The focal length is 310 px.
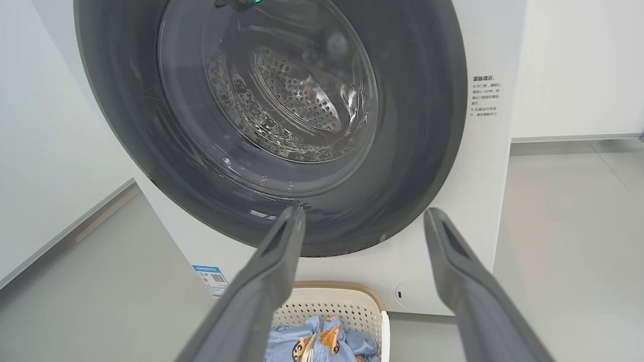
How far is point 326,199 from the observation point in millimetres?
440

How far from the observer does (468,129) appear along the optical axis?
33.7 centimetres

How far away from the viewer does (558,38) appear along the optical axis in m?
0.75

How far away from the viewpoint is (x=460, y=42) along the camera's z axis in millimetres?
263

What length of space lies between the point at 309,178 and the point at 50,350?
74.7cm

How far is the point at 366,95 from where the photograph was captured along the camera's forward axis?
345 mm

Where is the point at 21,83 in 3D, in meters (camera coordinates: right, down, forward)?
(-0.791, -0.258, 0.845)

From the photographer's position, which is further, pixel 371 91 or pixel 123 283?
pixel 123 283

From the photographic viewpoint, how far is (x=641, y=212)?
2.198 feet

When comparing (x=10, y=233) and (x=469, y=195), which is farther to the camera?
(x=10, y=233)

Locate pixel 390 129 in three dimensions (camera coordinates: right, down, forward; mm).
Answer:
(76, -58, 340)

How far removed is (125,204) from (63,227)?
292 millimetres

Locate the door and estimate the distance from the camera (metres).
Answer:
(432,88), 0.290 metres

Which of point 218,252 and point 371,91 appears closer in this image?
point 371,91

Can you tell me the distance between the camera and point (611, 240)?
62.5 cm

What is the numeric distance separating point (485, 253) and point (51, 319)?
100.8 centimetres

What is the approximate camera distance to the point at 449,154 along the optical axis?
320mm

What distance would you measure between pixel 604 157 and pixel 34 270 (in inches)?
72.56
